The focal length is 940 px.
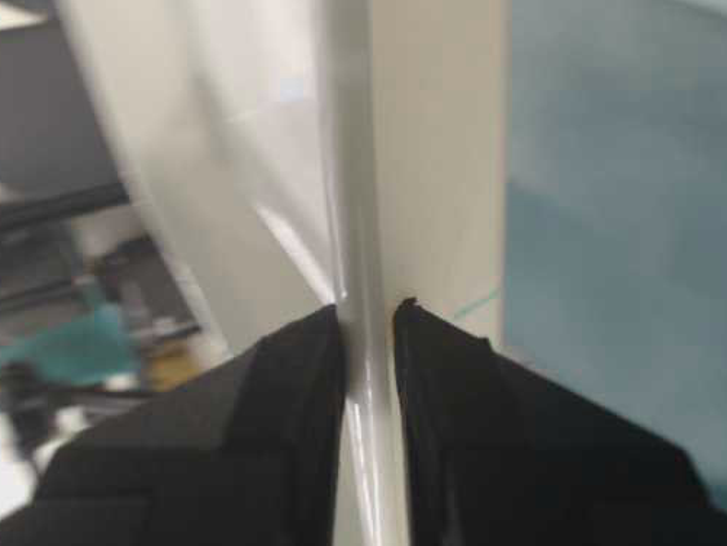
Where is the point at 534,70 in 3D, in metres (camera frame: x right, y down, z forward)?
(0.102, -0.121, 0.573)

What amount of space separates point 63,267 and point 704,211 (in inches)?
94.54

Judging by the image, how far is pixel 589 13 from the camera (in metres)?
0.51

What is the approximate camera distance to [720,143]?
44.0 centimetres

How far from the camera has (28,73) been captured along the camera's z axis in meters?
1.73

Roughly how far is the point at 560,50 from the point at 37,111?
1.44 metres

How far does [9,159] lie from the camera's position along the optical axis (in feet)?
5.88

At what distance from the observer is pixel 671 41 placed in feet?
1.49

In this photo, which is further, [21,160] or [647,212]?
[21,160]

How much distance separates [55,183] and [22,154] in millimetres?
94

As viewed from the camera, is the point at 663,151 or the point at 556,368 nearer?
the point at 663,151

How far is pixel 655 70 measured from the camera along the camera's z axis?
468mm

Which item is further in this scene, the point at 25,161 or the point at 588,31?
the point at 25,161

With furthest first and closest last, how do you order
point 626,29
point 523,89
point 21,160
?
point 21,160 → point 523,89 → point 626,29

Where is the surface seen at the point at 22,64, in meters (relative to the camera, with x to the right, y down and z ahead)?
(-0.620, -0.379, 1.720)

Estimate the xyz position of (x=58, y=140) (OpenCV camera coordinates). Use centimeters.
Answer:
(-59.1, -25.7, 182.9)

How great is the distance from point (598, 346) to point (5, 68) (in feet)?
4.68

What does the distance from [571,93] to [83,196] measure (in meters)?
1.52

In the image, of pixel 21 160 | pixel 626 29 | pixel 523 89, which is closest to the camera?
pixel 626 29

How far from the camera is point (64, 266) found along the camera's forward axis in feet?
8.68

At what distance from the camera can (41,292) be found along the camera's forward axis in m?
2.61

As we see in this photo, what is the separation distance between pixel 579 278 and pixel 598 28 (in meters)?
0.16

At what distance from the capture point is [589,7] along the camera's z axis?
0.50m
